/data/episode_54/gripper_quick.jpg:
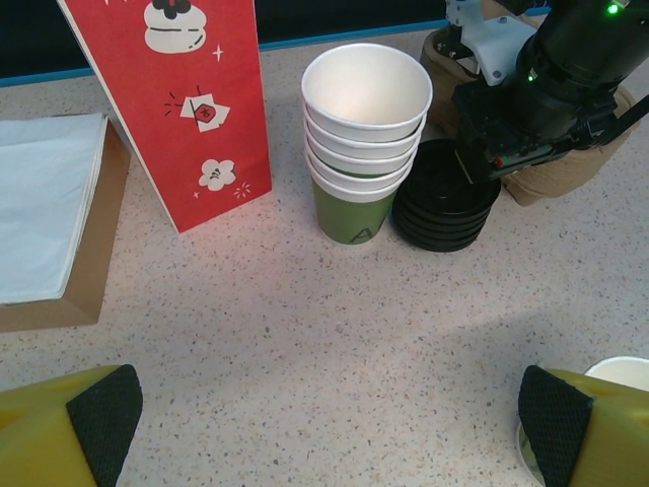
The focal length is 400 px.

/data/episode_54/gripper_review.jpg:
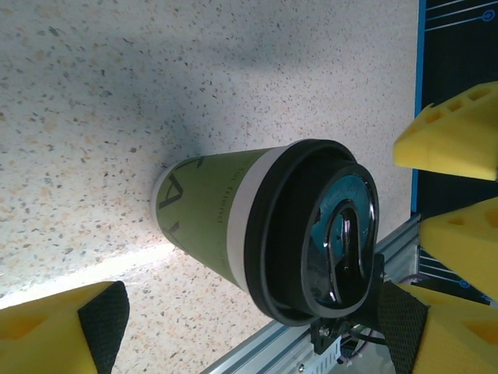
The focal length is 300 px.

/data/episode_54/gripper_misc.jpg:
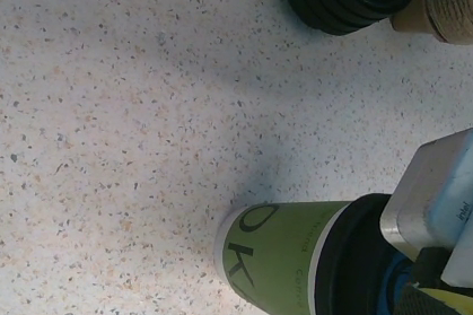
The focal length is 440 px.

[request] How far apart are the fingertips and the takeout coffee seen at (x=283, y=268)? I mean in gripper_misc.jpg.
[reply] 14.9 centimetres
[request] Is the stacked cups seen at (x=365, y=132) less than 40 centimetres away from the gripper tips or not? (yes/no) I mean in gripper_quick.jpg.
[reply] yes
